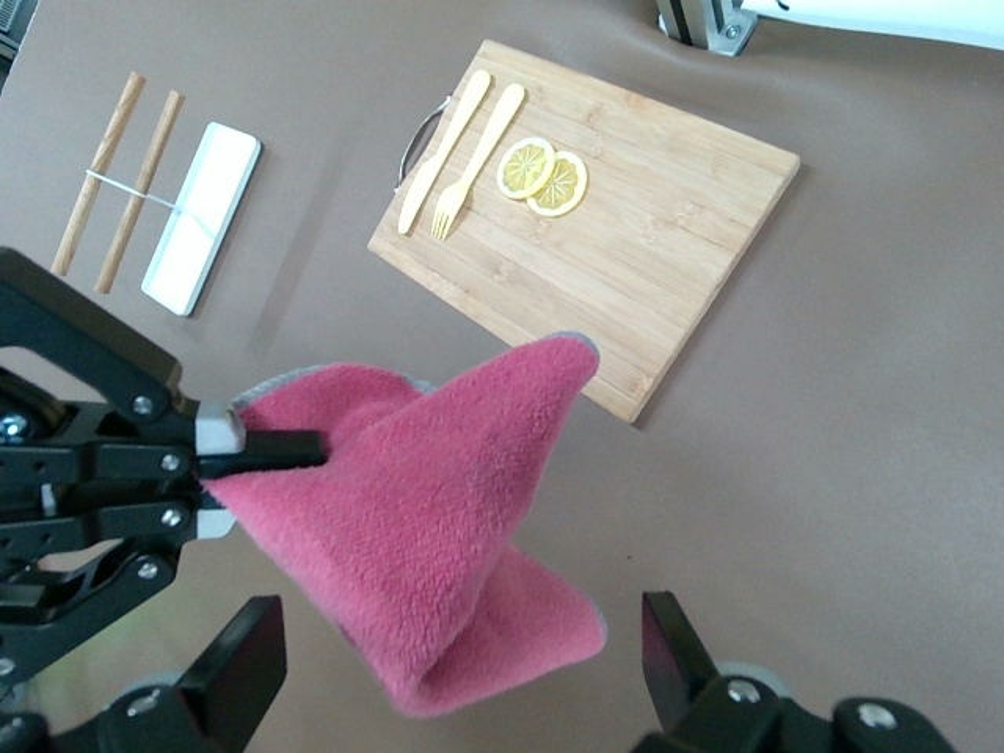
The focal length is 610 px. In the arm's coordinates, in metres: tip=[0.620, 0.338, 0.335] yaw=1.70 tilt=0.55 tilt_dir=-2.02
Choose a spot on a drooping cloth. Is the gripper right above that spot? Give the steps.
Drooping cloth: at (425, 534)
Where the gripper would land: (555, 570)
Offset right in the image ~ -0.020 m
Offset up in the image ~ 0.016 m
Image right, in the arm's axes = (cos(yaw), sin(yaw)) = (cos(1.70), sin(1.70)) = (-0.129, 0.992)
Image up, in the arm's axes = (-sin(yaw), cos(yaw)) = (-0.992, -0.129)
Move = offset right * image right + offset up * image up = -0.020 * (-0.129, 0.992) + 0.016 * (-0.992, -0.129) = (-0.013, -0.022) m
New position = tip + move = (0.620, 0.338) + (-0.013, -0.022) = (0.607, 0.316) m
Length of the move = sqrt((-0.013)**2 + (-0.022)**2) = 0.026 m
Lined up (within 0.02 m)? 0.026 >= 0.02, so no
